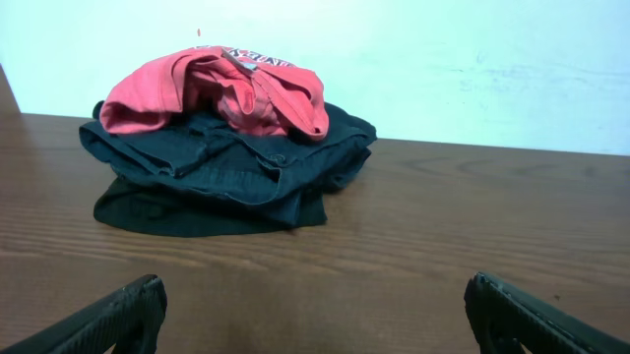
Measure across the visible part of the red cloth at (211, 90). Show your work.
Actual size ~ 21.1 cm
Edge pixels: (113, 88), (322, 94)
Size in pixels = sqrt((322 - 113)**2 + (94 - 88)**2) = 209 px
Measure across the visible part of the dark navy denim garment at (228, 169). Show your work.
Actual size ~ 29.9 cm
Edge pixels: (125, 176), (365, 160)
Size in pixels = sqrt((365 - 125)**2 + (176 - 160)**2) = 241 px
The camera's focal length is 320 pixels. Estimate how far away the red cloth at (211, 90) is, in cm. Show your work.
Depth = focal length * actual size / size in pixels = 320 * 21.1 / 209 = 32.3 cm
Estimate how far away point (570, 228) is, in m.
0.42
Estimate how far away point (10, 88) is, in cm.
57.3
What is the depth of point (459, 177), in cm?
51.7
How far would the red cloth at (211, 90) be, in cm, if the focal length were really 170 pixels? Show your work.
Depth = focal length * actual size / size in pixels = 170 * 21.1 / 209 = 17.2 cm
